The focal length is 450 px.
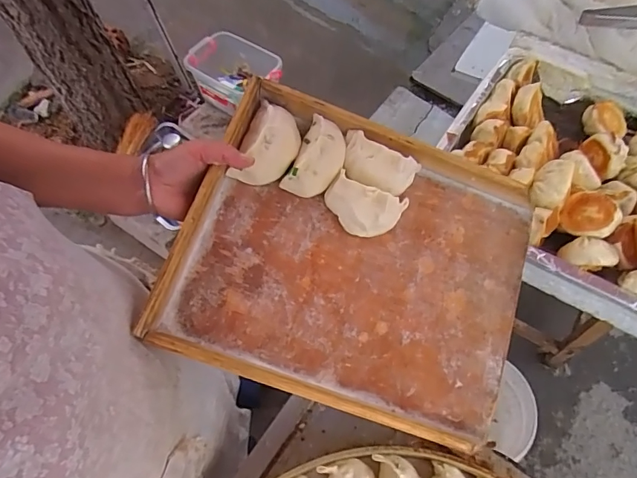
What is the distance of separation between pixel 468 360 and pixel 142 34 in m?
1.817

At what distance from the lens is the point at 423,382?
491 millimetres

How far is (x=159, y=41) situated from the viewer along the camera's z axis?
1729 mm

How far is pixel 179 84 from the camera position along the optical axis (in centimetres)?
168.0

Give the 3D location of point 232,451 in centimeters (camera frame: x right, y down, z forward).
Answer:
(-13.2, 32.8, 71.5)

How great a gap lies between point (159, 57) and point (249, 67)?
442mm

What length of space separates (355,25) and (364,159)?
1715mm

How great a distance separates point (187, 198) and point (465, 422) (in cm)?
38.5

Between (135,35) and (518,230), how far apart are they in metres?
1.793

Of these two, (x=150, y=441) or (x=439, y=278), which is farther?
(x=439, y=278)

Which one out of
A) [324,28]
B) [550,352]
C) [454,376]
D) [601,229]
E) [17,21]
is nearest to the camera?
[454,376]

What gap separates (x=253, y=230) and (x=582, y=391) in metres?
1.184

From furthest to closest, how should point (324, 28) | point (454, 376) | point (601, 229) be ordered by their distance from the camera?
point (324, 28)
point (601, 229)
point (454, 376)

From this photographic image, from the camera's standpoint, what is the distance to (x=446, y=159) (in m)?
0.521

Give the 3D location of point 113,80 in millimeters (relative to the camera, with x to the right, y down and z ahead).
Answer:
(-605, -473, 1356)

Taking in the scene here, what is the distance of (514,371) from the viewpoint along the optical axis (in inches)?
42.35

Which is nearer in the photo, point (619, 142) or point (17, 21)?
point (619, 142)

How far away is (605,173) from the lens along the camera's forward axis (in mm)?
742

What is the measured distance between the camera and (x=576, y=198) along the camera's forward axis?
2.267 ft

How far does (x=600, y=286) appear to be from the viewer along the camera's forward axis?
25.33 inches

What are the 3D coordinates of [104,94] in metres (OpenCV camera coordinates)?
(-0.631, -0.430, 1.352)

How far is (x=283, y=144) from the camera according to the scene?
49.3cm
